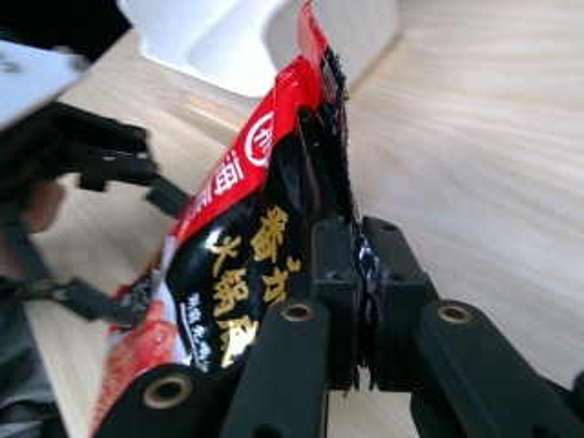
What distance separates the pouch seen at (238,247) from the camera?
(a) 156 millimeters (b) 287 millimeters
a

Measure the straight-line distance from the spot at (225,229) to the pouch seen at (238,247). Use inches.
0.4 inches.

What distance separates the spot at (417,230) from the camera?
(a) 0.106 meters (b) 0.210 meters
b

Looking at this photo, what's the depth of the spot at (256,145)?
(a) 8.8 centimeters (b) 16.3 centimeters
b

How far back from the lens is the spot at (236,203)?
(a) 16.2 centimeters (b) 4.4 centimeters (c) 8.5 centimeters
a

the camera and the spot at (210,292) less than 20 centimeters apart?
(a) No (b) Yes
b

